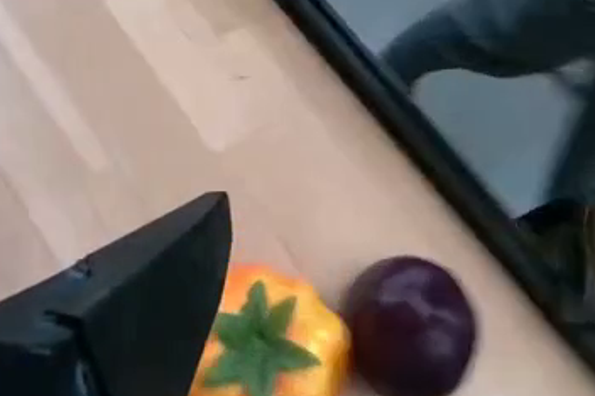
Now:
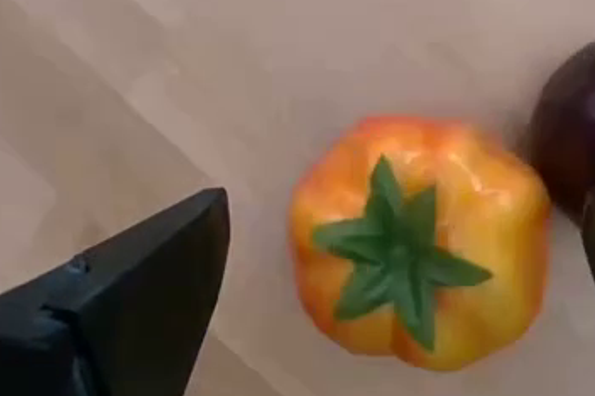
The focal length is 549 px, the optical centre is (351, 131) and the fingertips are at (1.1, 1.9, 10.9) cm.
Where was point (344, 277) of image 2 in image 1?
[216, 356]
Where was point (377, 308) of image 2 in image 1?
[230, 385]
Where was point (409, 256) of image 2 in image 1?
[263, 350]
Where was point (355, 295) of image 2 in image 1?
[219, 371]
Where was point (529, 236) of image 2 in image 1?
[337, 362]
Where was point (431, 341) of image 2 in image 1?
out of view
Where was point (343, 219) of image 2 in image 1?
[226, 312]
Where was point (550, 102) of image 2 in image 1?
[356, 290]
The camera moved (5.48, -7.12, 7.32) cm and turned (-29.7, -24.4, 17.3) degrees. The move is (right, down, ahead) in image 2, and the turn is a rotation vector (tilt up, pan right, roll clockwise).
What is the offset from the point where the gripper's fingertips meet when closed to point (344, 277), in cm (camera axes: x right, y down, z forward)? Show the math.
In image 1: (216, 356)
Lens distortion: small
With the camera's turn undone = (216, 356) rotated by (29.7, 24.4, -17.3) degrees = (483, 52)
Parallax in y = 52 - 277 = -225 px
Pixels from centre = 52 - 131 = -79 px
Depth = (focal length * move down - pixels from centre * move ahead) / parallax = (549 * (-7.12) - (-79) * 7.32) / (-225) = (-3908.88 - (-578.28)) / (-225) = -3330.6 / (-225) = 14.8 cm
Right of the camera = (x - centre x) * depth / focal length = (344 - 351) * 14.8 / 549 = -0.2 cm
Down from the camera = (y - centre y) * depth / focal length = (277 - 131) * 14.8 / 549 = 3.9 cm
From the fingertips = (right, down, depth) - fingertips = (-0.2, 3.9, 14.8) - (1.1, 1.9, 10.9) = (-1.3, 2.0, 3.9) cm
Between the fingers? no
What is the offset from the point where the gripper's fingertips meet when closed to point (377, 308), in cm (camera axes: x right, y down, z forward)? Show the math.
In image 1: (230, 385)
Lens distortion: small
With the camera's turn undone = (230, 385) rotated by (29.7, 24.4, -17.3) degrees = (503, 73)
Parallax in y = 73 - 308 = -235 px
Pixels from centre = 73 - 131 = -58 px
Depth = (focal length * move down - pixels from centre * move ahead) / parallax = (549 * (-7.12) - (-58) * 7.32) / (-235) = (-3908.88 - (-424.56)) / (-235) = -3484.32 / (-235) = 14.8 cm
Right of the camera = (x - centre x) * depth / focal length = (377 - 351) * 14.8 / 549 = 0.7 cm
Down from the camera = (y - centre y) * depth / focal length = (308 - 131) * 14.8 / 549 = 4.8 cm
From the fingertips = (right, down, depth) - fingertips = (0.7, 4.8, 14.8) - (1.1, 1.9, 10.9) = (-0.4, 2.9, 3.9) cm
Between the fingers? no
